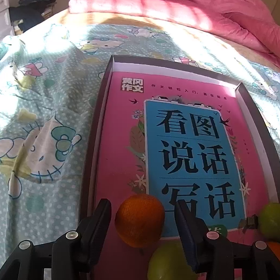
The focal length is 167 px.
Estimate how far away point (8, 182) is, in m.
0.127
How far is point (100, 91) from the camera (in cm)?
16.8
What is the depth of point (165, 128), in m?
0.190
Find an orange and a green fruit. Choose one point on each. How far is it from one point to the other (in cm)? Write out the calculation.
Orange: at (140, 224), depth ~ 10.7 cm
Green fruit: at (171, 271), depth ~ 9.2 cm
Offset in the image plane ~ 3.7 cm
Depth offset = 10.7 - 9.2 = 1.5 cm
Total distance = sqrt(offset in the image plane**2 + depth offset**2) = sqrt(3.7**2 + 1.5**2) = 4.0 cm
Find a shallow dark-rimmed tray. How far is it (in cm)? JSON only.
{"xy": [91, 164], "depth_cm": 14.1}
